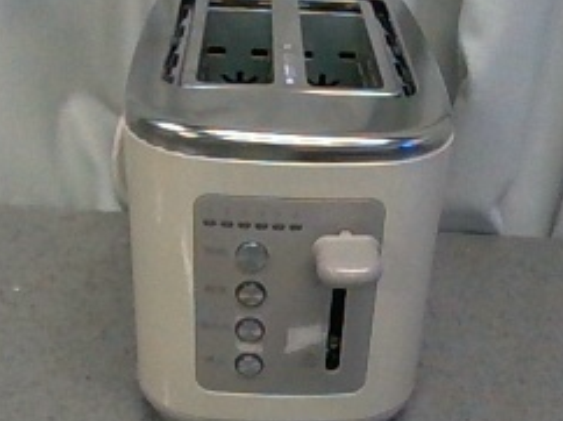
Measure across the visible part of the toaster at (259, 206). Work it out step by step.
Real span: about 14.3 cm
Opposite edges: (128, 197), (439, 219)
Span in the image = sqrt((439 - 128)^2 + (219 - 197)^2) = 312 px
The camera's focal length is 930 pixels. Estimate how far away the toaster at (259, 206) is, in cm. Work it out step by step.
Distance from the camera = focal length * real span / span in the image = 930 * 14.3 / 312 = 42.6 cm
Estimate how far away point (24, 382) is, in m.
0.530
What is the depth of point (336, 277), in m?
0.393
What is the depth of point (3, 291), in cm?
60.8
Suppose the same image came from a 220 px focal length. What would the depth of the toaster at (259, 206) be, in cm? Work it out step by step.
Distance from the camera = focal length * real span / span in the image = 220 * 14.3 / 312 = 10.1 cm
